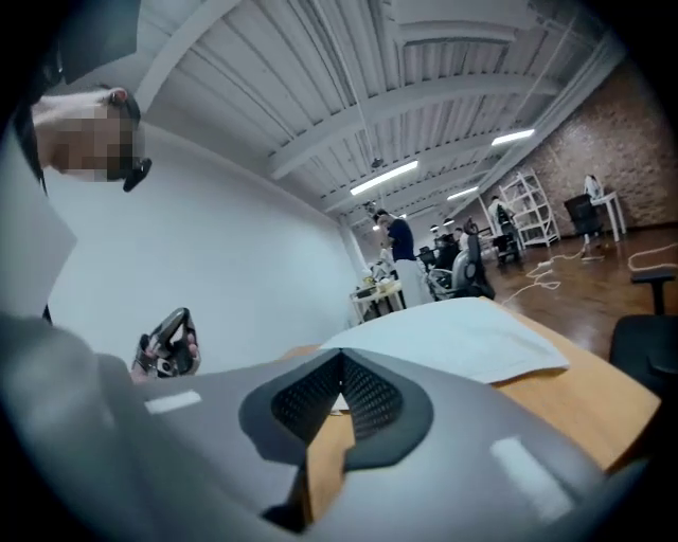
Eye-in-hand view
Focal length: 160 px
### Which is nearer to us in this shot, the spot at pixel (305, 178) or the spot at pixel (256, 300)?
The spot at pixel (256, 300).

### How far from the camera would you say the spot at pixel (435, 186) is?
13.1 feet.

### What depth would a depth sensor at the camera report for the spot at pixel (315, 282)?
7.7 feet.

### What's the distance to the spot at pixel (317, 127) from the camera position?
5.2 feet.

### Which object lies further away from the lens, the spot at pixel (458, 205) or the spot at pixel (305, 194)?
The spot at pixel (458, 205).

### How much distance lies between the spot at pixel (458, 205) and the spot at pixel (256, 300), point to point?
22.5 feet.

